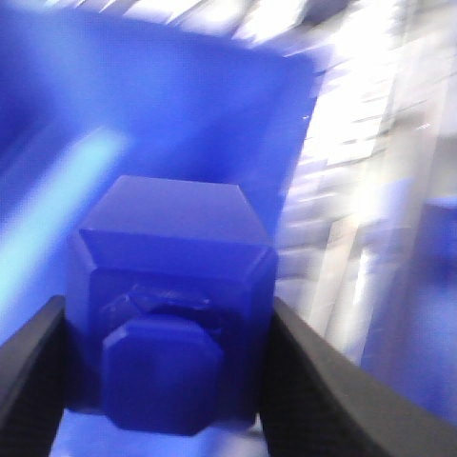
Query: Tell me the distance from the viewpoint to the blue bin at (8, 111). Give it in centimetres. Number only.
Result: 48.3
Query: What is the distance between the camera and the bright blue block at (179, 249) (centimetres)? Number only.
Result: 10.2
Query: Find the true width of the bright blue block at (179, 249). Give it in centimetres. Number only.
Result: 4.5
